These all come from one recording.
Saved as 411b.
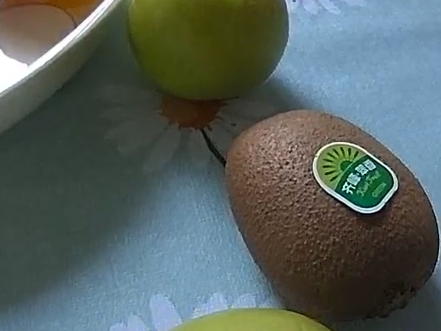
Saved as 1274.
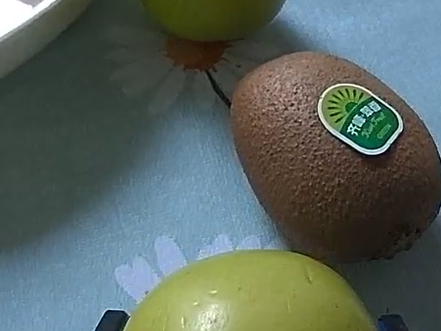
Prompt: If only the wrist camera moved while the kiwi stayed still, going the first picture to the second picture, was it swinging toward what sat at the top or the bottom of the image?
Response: the bottom

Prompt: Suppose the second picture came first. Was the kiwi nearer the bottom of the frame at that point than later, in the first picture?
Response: no

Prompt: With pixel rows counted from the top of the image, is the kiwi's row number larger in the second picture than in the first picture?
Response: no

